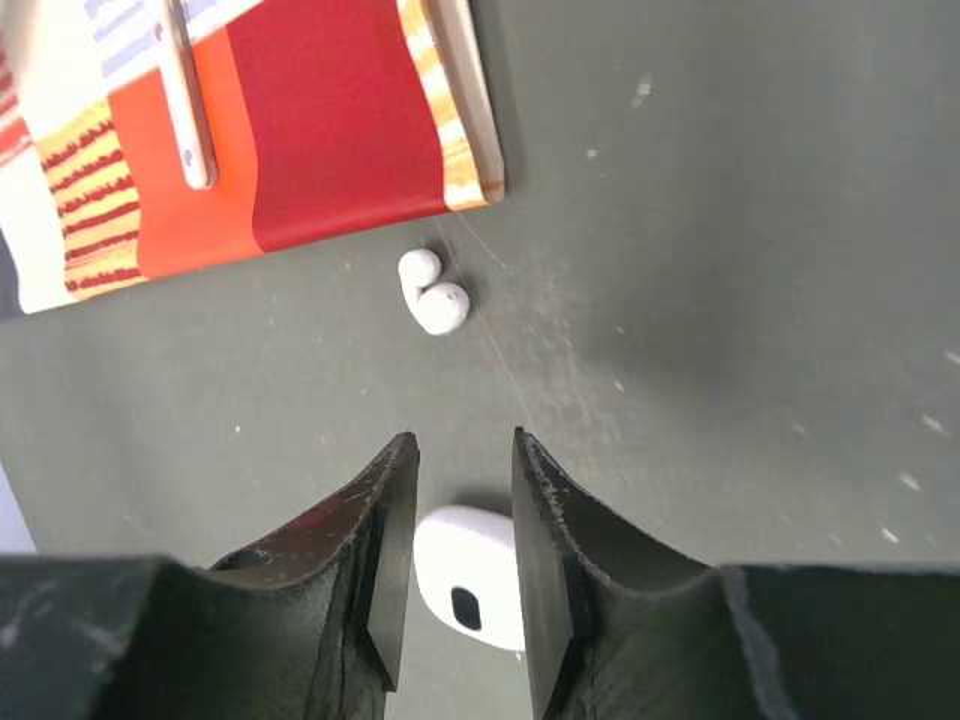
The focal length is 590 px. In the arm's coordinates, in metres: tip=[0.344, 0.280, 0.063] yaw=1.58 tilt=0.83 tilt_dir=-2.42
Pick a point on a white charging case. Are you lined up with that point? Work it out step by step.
White charging case: pixel (465, 555)
Spot straight below the gripper: (547, 399)
Offset right in the picture ≈ -0.017 m
Offset up in the picture ≈ -0.052 m
Picture right, in the arm's axes = (cos(yaw), sin(yaw)) = (cos(1.58), sin(1.58)) = (-0.009, 1.000)
Picture up, in the arm's axes = (-sin(yaw), cos(yaw)) = (-1.000, -0.009)
Move = offset right × picture right + offset up × picture up = -0.017 × (-0.009, 1.000) + (-0.052) × (-1.000, -0.009) = (0.052, -0.017) m
New position = tip + move = (0.344, 0.280) + (0.052, -0.017) = (0.396, 0.263) m
Distance to move = √(0.052² + (-0.017)²) = 0.055 m
Lined up (within 0.02 m)? 0.055 ≥ 0.02, so no
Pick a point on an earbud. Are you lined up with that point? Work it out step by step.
Earbud: pixel (441, 308)
Spot straight below the gripper: (547, 399)
Offset right in the picture ≈ -0.031 m
Offset up in the picture ≈ 0.027 m
Picture right, in the arm's axes = (cos(yaw), sin(yaw)) = (cos(1.58), sin(1.58)) = (-0.009, 1.000)
Picture up, in the arm's axes = (-sin(yaw), cos(yaw)) = (-1.000, -0.009)
Move = offset right × picture right + offset up × picture up = -0.031 × (-0.009, 1.000) + 0.027 × (-1.000, -0.009) = (-0.027, -0.031) m
New position = tip + move = (0.344, 0.280) + (-0.027, -0.031) = (0.317, 0.249) m
Distance to move = √((-0.027)² + (-0.031)²) = 0.041 m
Lined up (within 0.02 m)? 0.041 ≥ 0.02, so no
